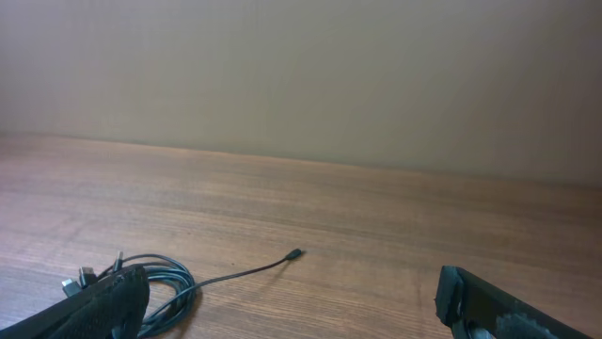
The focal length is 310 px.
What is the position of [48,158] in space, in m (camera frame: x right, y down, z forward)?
(-0.524, -0.021, 0.633)

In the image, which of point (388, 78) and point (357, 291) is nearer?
point (357, 291)

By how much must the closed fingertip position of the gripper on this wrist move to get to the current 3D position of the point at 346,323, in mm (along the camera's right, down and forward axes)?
(47, 115, 199)

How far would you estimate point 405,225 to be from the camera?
1.450 feet

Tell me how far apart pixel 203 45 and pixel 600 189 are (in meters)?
0.795

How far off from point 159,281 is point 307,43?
45.5cm

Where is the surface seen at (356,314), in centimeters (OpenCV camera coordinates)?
(5.9, 14.5, 30.4)

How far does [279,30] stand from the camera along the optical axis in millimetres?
562

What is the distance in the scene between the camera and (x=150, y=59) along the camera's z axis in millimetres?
632

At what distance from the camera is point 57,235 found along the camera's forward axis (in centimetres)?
40.4

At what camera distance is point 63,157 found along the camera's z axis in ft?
2.099

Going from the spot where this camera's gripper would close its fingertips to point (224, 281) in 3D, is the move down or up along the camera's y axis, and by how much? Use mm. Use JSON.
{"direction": "down", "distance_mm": 90}

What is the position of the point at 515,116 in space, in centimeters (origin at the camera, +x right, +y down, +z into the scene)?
(39.9, -9.6, 55.3)

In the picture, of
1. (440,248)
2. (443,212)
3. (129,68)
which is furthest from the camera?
(129,68)

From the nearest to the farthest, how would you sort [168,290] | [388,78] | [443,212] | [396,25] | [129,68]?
[168,290] → [443,212] → [396,25] → [388,78] → [129,68]

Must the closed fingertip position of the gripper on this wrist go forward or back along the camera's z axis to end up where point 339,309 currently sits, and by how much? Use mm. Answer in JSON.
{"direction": "forward", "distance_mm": 214}

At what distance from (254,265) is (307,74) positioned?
378 mm

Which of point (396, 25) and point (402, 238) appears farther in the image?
point (396, 25)

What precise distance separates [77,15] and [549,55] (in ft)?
2.916

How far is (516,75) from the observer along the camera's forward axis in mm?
526

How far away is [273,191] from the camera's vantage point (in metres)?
0.526

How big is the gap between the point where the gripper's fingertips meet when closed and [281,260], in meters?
0.289

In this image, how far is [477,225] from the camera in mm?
446

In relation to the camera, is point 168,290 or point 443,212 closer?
point 168,290

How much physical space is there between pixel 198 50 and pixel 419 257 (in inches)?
21.35

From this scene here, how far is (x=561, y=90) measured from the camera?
52.4 centimetres

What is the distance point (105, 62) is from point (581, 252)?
2.935 ft
